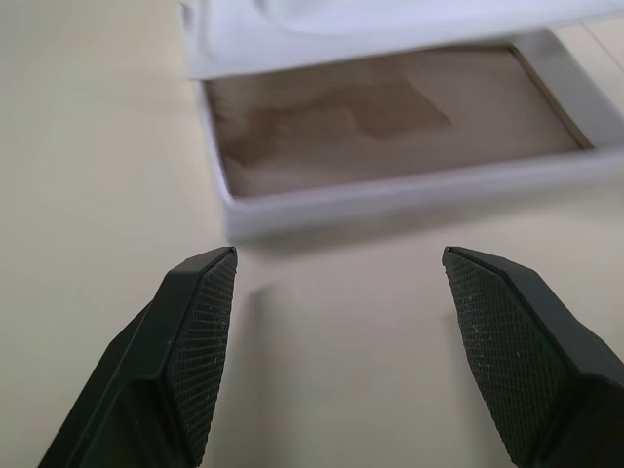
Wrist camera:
1. Identify whichever of the spot at pixel <194, 292> and the spot at pixel <305, 286> lies farther from the camera. Return JSON.
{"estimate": "spot at pixel <305, 286>"}
2. Identify whichever of the spot at pixel <260, 245> and the spot at pixel <174, 312> lies farther from the camera. Return JSON.
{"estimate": "spot at pixel <260, 245>"}
3. Identify whichever of the spot at pixel <530, 451> and the spot at pixel <311, 313> lies farther from the camera. Return JSON.
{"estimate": "spot at pixel <311, 313>"}
4. Could you work out the distance between the spot at pixel <530, 451> and the spot at pixel <194, 292>, in cm? Return JSON.
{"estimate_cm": 6.4}
5. What is the distance between the camera and the spot at pixel <568, 343>, in cm? Return JSON.
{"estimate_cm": 5.9}
